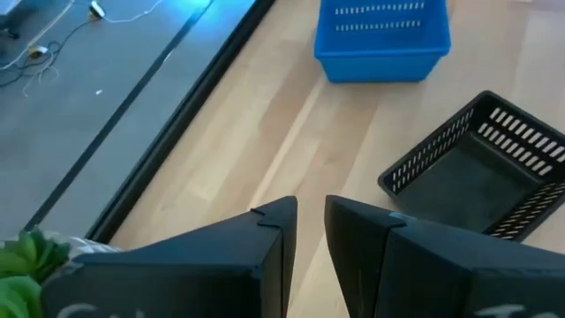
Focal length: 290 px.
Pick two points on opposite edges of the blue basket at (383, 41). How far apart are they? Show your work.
Actual size ≈ 15.3 cm
Opposite edges: (316, 41), (449, 41)
Apparent size = 449 − 316 = 133 px
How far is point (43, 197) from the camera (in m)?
1.42
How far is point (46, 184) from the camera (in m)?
1.47
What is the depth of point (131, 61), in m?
1.85
